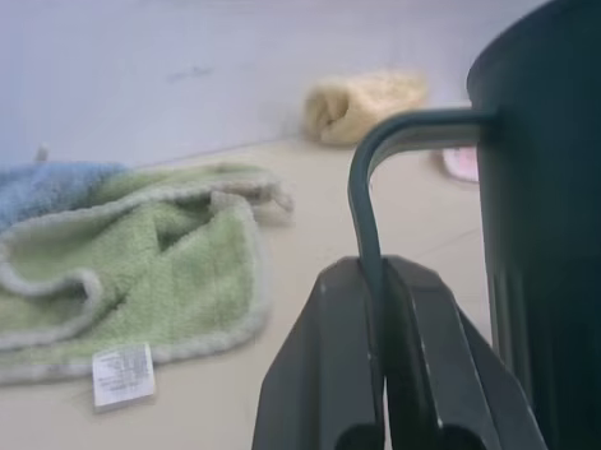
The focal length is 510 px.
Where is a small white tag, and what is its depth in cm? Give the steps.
Location: (124, 375)
Opposite edges: (93, 381), (153, 372)
Span in pixels = √((153 - 93)² + (381 - 372)²) = 61 px
Real span ≈ 2.5 cm
Distance from the camera = focal length × real span / span in pixels = 510 × 2.5 / 61 = 20.9 cm
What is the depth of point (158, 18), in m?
0.47
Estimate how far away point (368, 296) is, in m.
0.08
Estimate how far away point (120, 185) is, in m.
0.35
